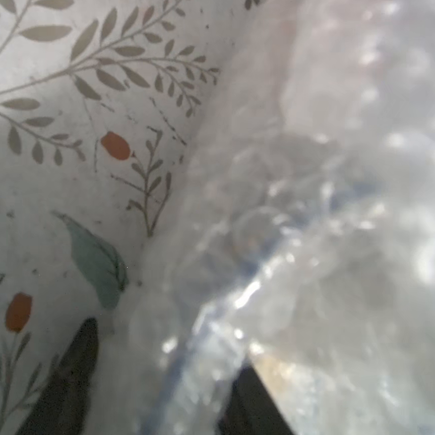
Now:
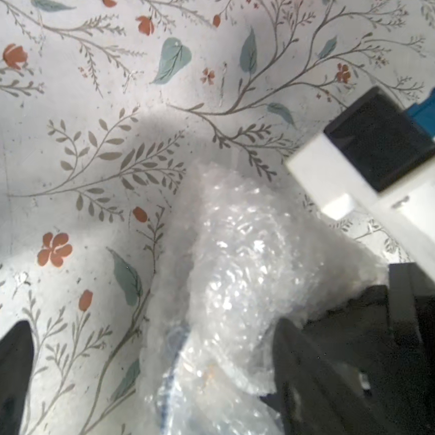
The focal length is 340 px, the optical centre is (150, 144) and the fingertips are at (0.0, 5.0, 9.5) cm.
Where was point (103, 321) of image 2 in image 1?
[57, 344]
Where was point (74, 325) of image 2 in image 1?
[1, 360]
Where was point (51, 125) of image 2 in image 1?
out of view
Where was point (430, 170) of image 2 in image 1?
out of view
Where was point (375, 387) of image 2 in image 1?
out of view
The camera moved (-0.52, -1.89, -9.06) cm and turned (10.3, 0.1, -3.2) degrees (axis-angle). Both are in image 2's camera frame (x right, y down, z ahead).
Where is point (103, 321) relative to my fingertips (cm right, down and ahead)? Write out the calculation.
Match in image 1: (57, 344)
Lens distortion: small
Without the rotation = (57, 344) rotated by (-10.3, -0.1, 3.2) degrees = (29, 431)
Disparity in y = 431 − 321 = 110 px
Pixels from centre = 431 − 144 = 287 px
Depth = (focal length × move down − pixels from centre × move ahead) / disparity = (340 × (-1.89) − 287 × (-9.06)) / 110 = (-642.6 − (-2600.22)) / 110 = 1957.62 / 110 = 17.8 cm
Right of the camera ≈ -2.5 cm
Down from the camera ≈ 8.7 cm
From the fingertips = (right, down, depth) − fingertips = (-2.5, 8.7, 17.8) − (0.0, 5.0, 9.5) = (-2.5, 3.7, 8.3) cm
Between the fingers? no
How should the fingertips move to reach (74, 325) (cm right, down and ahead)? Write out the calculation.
Match in image 1: (1, 360)
Lens distortion: small
Without the rotation = (1, 360) rotated by (-10.3, -0.1, 3.2) degrees = (-37, 448)
Disparity in y = 448 − 325 = 123 px
Pixels from centre = 448 − 144 = 304 px
Depth = (focal length × move down − pixels from centre × move ahead) / disparity = (340 × (-1.89) − 304 × (-9.06)) / 123 = (-642.6 − (-2754.24)) / 123 = 2111.64 / 123 = 17.2 cm
Right of the camera ≈ -3.8 cm
Down from the camera ≈ 8.6 cm
From the fingertips = (right, down, depth) − fingertips = (-3.8, 8.6, 17.2) − (0.0, 5.0, 9.5) = (-3.8, 3.6, 7.7) cm
Between the fingers? no
